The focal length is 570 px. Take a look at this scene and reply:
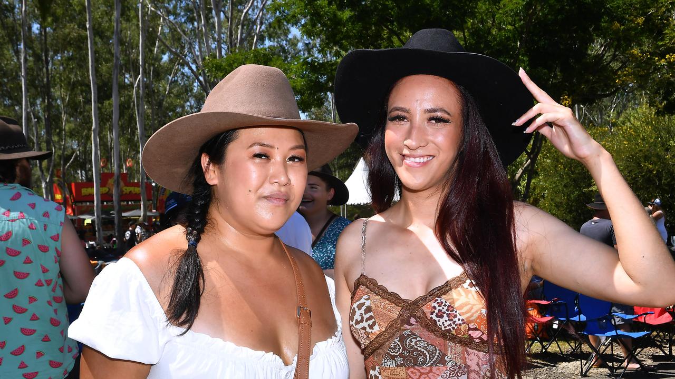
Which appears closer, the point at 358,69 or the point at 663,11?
the point at 358,69

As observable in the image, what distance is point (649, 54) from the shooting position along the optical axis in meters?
12.5

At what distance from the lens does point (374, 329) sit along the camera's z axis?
7.36 feet

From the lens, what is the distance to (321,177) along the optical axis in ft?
17.3

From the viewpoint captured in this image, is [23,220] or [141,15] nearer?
[23,220]

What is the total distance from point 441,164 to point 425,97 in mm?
292

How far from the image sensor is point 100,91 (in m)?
33.7

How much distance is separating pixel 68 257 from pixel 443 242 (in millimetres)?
1888

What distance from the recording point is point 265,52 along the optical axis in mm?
14148

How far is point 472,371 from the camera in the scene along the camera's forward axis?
213 cm

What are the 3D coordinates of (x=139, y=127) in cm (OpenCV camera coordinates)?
(-954, -301, 2767)

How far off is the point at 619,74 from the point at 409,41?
1193cm

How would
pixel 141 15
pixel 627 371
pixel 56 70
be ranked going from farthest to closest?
pixel 56 70, pixel 141 15, pixel 627 371

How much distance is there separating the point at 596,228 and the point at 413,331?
21.5 feet

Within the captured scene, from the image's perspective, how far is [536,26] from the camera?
36.6 ft

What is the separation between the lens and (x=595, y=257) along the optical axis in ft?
6.61

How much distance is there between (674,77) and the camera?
41.1 ft

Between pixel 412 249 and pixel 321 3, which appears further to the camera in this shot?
pixel 321 3

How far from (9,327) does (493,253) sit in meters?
2.24

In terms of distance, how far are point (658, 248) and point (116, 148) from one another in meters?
24.7

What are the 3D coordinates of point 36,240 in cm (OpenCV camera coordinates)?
(-146, 25, 279)

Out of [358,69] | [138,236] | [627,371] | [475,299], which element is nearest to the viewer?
[475,299]

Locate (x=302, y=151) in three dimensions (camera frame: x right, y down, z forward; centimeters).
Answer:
(-13, -14, 211)
